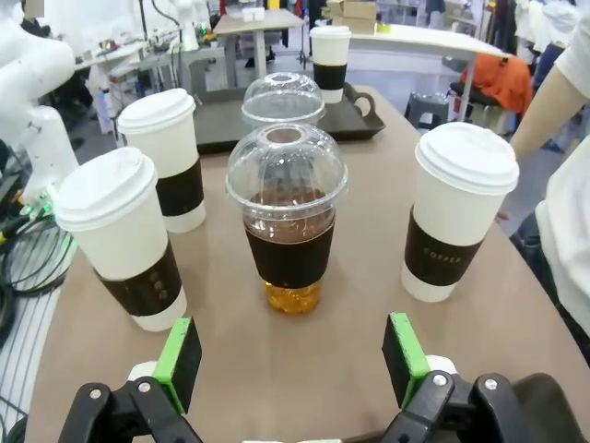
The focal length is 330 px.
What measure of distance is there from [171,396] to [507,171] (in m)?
0.252

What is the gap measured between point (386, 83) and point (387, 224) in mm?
3671

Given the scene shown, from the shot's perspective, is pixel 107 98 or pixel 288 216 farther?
pixel 107 98

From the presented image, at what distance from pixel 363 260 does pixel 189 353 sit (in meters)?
0.281

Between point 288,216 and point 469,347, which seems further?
point 469,347

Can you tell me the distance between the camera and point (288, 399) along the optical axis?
25.8 cm

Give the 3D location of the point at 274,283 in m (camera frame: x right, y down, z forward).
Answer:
(-0.019, 0.045, 0.282)

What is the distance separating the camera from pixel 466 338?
0.951 feet

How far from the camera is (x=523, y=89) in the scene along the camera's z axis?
205.2 centimetres

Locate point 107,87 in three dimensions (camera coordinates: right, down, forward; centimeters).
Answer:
(-153.4, -116.5, 223.7)

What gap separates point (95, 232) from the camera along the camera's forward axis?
7.87 inches

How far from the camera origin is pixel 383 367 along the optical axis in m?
0.276

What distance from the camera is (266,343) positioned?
0.300 m

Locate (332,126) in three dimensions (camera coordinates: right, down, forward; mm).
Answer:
(71, -202, 627)

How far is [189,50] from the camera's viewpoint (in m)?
1.884

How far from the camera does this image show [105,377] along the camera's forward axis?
265mm

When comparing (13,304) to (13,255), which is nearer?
(13,304)

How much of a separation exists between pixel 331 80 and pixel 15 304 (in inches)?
32.01

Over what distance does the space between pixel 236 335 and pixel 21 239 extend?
70.1cm

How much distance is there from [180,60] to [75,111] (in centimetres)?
186.9

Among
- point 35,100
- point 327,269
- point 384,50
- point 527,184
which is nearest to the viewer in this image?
point 327,269

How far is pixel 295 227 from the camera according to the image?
22.6cm

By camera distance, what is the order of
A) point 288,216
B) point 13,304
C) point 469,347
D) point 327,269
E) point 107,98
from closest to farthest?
1. point 288,216
2. point 469,347
3. point 327,269
4. point 13,304
5. point 107,98
